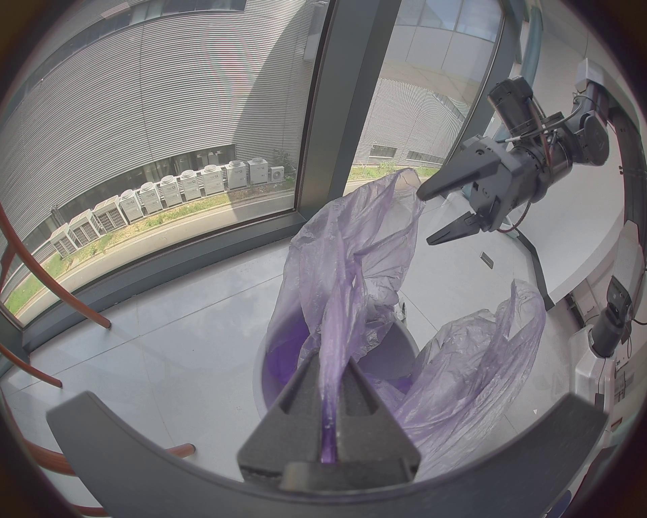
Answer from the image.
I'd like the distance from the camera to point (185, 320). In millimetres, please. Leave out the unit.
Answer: 380
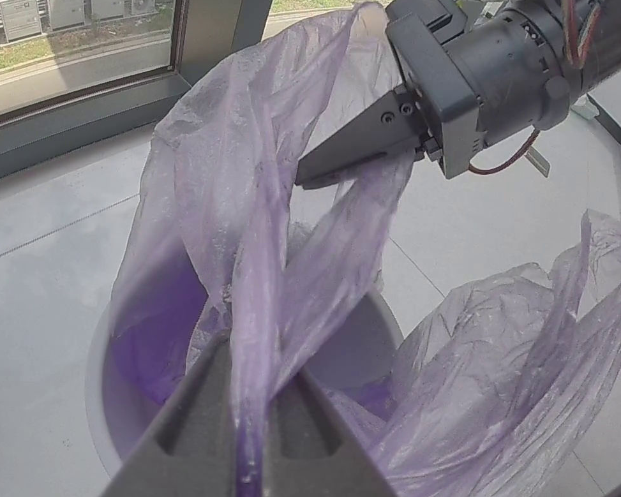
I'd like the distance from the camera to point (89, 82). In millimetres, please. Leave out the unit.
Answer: 459
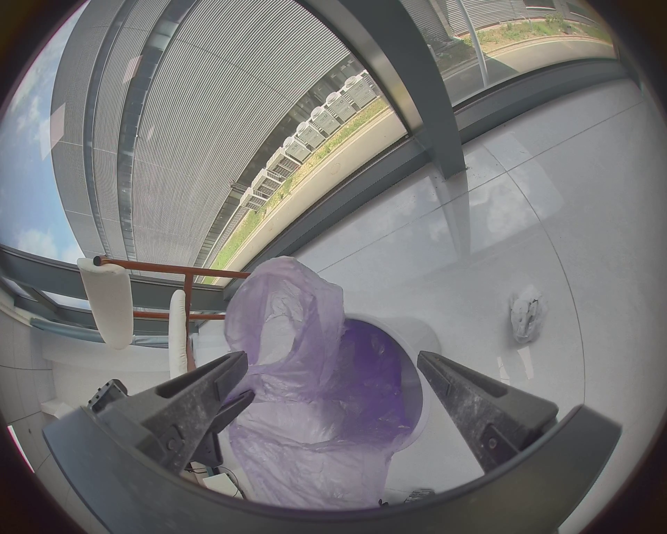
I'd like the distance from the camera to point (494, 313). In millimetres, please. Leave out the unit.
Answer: 293
